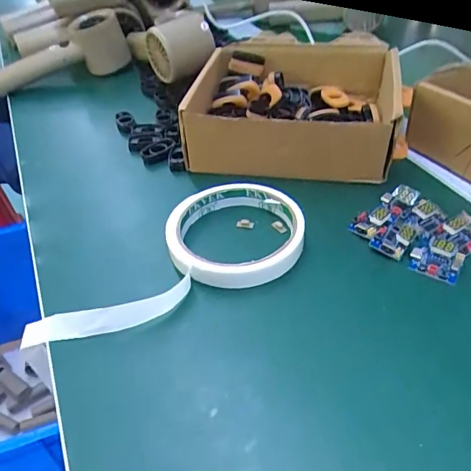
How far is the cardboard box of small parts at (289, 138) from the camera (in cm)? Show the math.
Opposite edges: (178, 106), (402, 116)
Actual span ≈ 20.0 cm
Span in pixels = √((402 - 178)² + (116 - 106)²) = 224 px
Focal length ≈ 460 px
Depth = focal length · actual span / span in pixels = 460 · 20.0 / 224 = 41.1 cm
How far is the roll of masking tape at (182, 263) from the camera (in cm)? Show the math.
Opposite edges: (24, 328), (304, 235)
Actual span ≈ 19.3 cm
Span in pixels = √((304 - 24)² + (328 - 235)²) = 295 px
Depth = focal length · actual span / span in pixels = 460 · 19.3 / 295 = 30.1 cm
